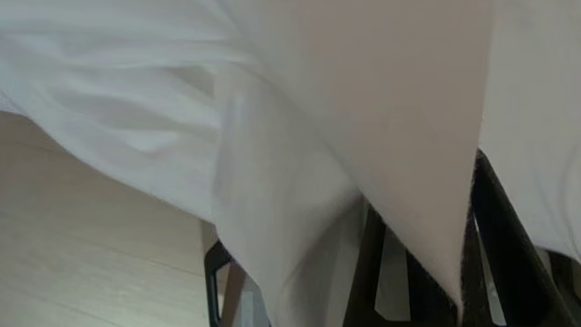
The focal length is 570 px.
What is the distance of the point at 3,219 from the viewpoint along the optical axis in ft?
5.145

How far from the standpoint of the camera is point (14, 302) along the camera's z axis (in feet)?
5.382

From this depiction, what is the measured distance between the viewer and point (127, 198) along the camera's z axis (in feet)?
4.371

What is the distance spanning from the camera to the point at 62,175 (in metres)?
1.414

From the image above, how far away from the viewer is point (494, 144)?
0.305 metres

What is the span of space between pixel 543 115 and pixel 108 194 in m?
1.195

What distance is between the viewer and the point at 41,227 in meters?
1.501

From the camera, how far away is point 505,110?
29.6 cm

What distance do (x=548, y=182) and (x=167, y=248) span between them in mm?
1097

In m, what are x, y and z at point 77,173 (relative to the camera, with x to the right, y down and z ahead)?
(-0.466, 0.024, 1.387)

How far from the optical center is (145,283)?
4.497 feet

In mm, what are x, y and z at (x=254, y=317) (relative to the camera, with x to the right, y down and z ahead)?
(-50, 231, 874)

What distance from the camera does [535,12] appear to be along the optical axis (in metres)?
0.274

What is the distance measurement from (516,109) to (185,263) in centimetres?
108.1

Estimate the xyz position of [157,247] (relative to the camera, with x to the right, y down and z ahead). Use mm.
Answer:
(-283, 184, 1318)
